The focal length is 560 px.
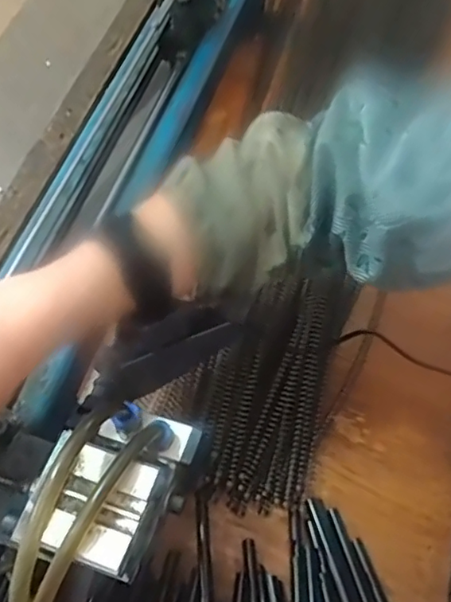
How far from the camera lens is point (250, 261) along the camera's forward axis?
31.7 centimetres

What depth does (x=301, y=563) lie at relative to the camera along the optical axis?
0.393m

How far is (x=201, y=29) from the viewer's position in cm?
54.0

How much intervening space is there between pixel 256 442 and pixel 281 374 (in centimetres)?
5.9

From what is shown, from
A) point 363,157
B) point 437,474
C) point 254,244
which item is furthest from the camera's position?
point 437,474

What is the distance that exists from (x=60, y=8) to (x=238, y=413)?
0.567 metres

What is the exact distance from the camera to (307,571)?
0.393 metres

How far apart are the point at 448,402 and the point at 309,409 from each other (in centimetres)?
11.2

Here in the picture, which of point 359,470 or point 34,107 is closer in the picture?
point 359,470

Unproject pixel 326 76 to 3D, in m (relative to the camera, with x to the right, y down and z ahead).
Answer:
(0.138, -0.304, 0.775)

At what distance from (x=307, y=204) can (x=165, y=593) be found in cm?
27.9

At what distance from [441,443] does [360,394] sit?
7.1 centimetres

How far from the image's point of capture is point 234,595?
385 mm

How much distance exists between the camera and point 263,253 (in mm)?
315

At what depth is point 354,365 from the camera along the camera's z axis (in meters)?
0.472

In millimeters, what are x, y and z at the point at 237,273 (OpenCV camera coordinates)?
(7, -15, 319)

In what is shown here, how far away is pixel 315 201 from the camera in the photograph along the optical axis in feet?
0.996

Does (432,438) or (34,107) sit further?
(34,107)

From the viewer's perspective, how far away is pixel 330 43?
0.779 metres

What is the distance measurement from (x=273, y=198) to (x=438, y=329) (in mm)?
236

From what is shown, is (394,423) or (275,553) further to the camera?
(394,423)

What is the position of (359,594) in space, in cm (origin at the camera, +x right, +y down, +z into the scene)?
(9.4, 20.7, 39.3)

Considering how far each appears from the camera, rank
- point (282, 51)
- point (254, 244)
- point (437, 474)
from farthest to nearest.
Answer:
point (282, 51) → point (437, 474) → point (254, 244)
